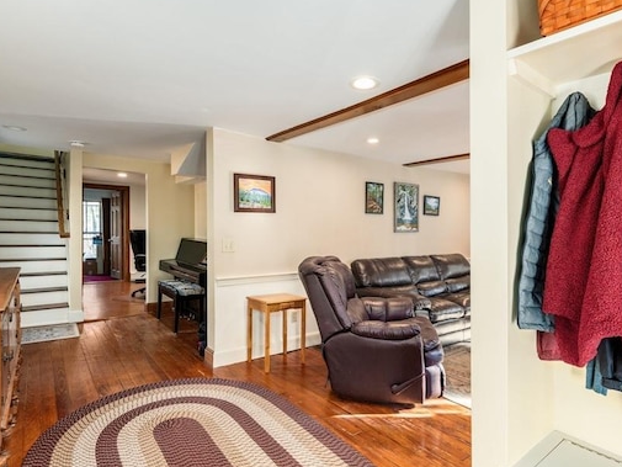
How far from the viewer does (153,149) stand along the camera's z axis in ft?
14.5

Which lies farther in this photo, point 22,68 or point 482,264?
point 22,68

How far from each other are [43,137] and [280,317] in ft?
10.1

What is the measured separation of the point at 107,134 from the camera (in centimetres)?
375

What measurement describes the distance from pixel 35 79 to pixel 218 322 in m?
2.24

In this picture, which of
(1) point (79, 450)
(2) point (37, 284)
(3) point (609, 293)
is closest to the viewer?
(3) point (609, 293)

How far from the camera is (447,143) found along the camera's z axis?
3832 mm

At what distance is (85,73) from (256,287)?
2228 millimetres

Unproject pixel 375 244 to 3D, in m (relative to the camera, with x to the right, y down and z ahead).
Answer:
(0.82, 0.14, 4.78)

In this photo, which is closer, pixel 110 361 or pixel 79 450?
pixel 79 450

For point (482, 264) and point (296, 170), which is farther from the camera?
point (296, 170)

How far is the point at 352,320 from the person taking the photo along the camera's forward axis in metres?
2.76

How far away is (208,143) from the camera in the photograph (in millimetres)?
3491

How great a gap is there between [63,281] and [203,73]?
4097mm

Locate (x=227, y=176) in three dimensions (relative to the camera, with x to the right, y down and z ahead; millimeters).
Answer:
(-767, -523, 3477)

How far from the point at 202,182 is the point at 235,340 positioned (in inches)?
110

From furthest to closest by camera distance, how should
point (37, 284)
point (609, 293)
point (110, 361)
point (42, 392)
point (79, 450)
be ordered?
point (37, 284)
point (110, 361)
point (42, 392)
point (79, 450)
point (609, 293)

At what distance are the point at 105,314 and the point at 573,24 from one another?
589cm

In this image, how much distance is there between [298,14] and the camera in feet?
5.09

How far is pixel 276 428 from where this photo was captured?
2301mm

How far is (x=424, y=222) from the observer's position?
17.8 feet

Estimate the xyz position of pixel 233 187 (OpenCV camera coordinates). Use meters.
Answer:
(-0.72, -0.43, 3.52)

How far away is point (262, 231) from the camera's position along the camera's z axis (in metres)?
3.73
